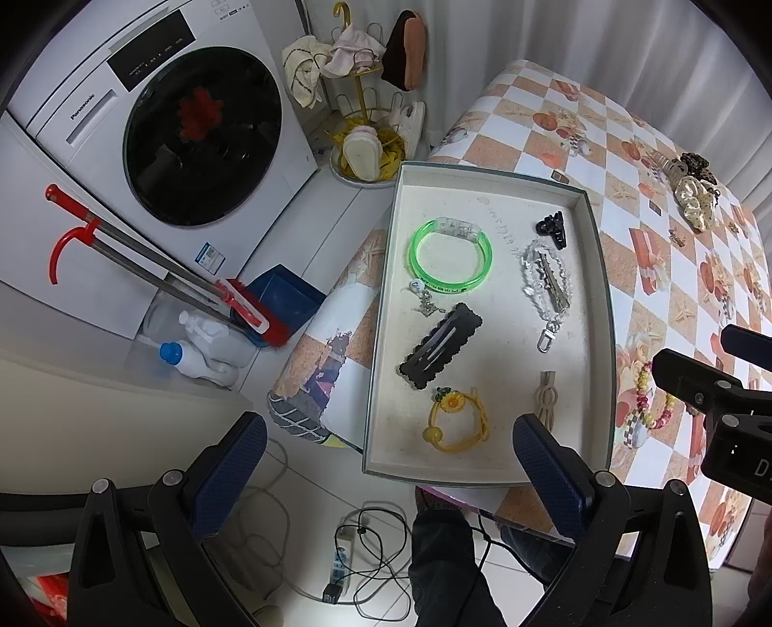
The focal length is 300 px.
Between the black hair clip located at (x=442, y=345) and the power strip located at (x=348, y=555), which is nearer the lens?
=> the black hair clip
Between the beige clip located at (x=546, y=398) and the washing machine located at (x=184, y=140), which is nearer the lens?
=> the beige clip
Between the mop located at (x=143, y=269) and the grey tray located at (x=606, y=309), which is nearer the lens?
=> the grey tray
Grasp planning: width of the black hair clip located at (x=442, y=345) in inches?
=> 1 inch
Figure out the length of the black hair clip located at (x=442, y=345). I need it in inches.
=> 3 inches
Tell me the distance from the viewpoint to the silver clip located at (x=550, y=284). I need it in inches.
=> 10 inches
